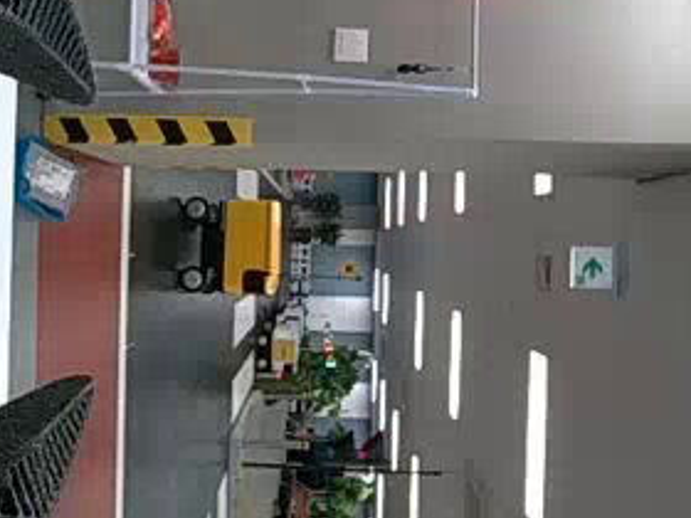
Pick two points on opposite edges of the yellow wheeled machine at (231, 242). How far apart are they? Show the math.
Physical size ≈ 69.7 cm
Edge pixels: (229, 292), (233, 200)
Size in the image = √((233 - 229)² + (292 - 200)²) = 92 px
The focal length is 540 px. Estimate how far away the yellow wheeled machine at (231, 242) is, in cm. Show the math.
Distance from the camera = focal length × physical size / size in the image = 540 × 69.7 / 92 = 409.1 cm
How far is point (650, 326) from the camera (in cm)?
264.9
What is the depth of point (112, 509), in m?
2.89
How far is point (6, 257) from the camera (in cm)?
46.5
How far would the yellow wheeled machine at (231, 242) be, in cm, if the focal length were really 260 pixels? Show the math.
Distance from the camera = focal length × physical size / size in the image = 260 × 69.7 / 92 = 197.0 cm
